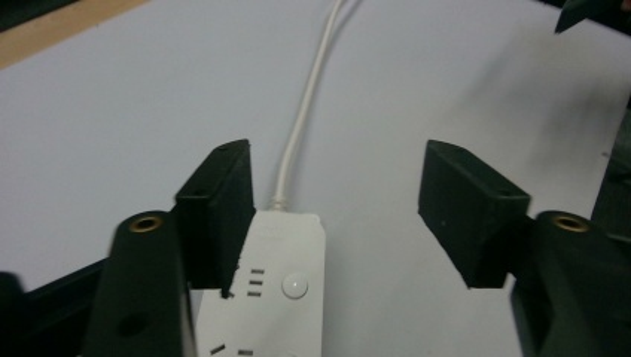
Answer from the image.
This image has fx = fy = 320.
(1) Calculate the distance from the spot at pixel <206, 326> to the strip at <279, 286>. Answer in mm. Number only.
Solution: 43
(2) how far away is the strip at <279, 286> from the camera in this shot
Answer in mm. Number only.
Solution: 185
(3) At what distance from the camera does the spot at pixel <415, 78> appear, in mm? Number only.
Solution: 338
(4) Estimate the distance from the camera to the spot at pixel <140, 31>. Answer in mm. Number only.
Solution: 362
(5) The spot at pixel <131, 94> from the spot at pixel <140, 31>, distance, in mm? Number only.
Solution: 103
